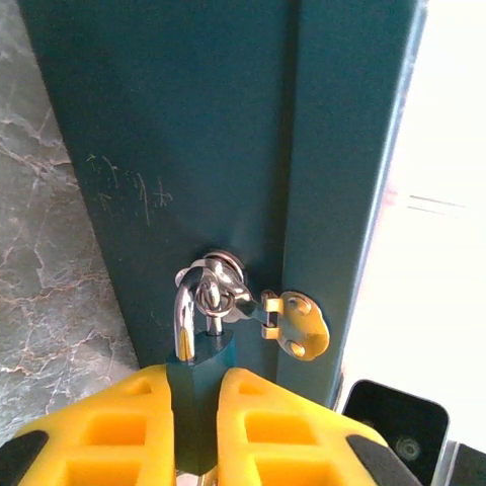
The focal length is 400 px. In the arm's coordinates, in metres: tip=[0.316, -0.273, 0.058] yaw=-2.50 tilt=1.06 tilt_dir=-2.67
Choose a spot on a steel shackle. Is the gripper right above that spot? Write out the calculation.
Steel shackle: pixel (184, 319)
Spot straight below the gripper: (53, 321)
Gap right in the image: about 0.000 m
Gap up in the image: about 0.022 m
Image right, in the arm's axes = (cos(yaw), sin(yaw)) = (cos(-2.50), sin(-2.50)) = (-0.801, -0.598)
Image up, in the arm's axes = (-sin(yaw), cos(yaw)) = (0.598, -0.801)
Move = gap right * image right + gap up * image up = 0.000 * (-0.801, -0.598) + 0.022 * (0.598, -0.801) = (0.013, -0.018) m
New position = tip + move = (0.316, -0.273) + (0.013, -0.018) = (0.329, -0.291) m
Distance to move = sqrt(0.013^2 + (-0.018)^2) = 0.022 m
Lined up (within 0.02 m)? 0.022 >= 0.02, so no
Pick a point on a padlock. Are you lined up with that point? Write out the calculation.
Padlock: pixel (197, 380)
Spot straight below the gripper: (53, 321)
Gap right in the image: about -0.006 m, after correcting for the viewing angle (in raw pixels, the point is right of the landing spot)
Gap up in the image: about 0.014 m, after correcting for the viewing angle (in raw pixels, the point is below the landing spot)
Image right, in the arm's axes = (cos(yaw), sin(yaw)) = (cos(-2.50), sin(-2.50)) = (-0.801, -0.598)
Image up, in the arm's axes = (-sin(yaw), cos(yaw)) = (0.598, -0.801)
Move = gap right * image right + gap up * image up = -0.006 * (-0.801, -0.598) + 0.014 * (0.598, -0.801) = (0.013, -0.008) m
New position = tip + move = (0.316, -0.273) + (0.013, -0.008) = (0.329, -0.281) m
Distance to move = sqrt(0.013^2 + (-0.008)^2) = 0.015 m
Lined up (within 0.02 m)? 0.015 < 0.02, so yes
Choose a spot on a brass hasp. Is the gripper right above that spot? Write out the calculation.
Brass hasp: pixel (298, 324)
Spot straight below the gripper: (53, 321)
Gap right in the image: about 0.015 m
Gap up in the image: about 0.017 m
Image right, in the arm's axes = (cos(yaw), sin(yaw)) = (cos(-2.50), sin(-2.50)) = (-0.801, -0.598)
Image up, in the arm's axes = (-sin(yaw), cos(yaw)) = (0.598, -0.801)
Move = gap right * image right + gap up * image up = 0.015 * (-0.801, -0.598) + 0.017 * (0.598, -0.801) = (-0.002, -0.023) m
New position = tip + move = (0.316, -0.273) + (-0.002, -0.023) = (0.314, -0.296) m
Distance to move = sqrt((-0.002)^2 + (-0.023)^2) = 0.023 m
Lined up (within 0.02 m)? 0.023 >= 0.02, so no
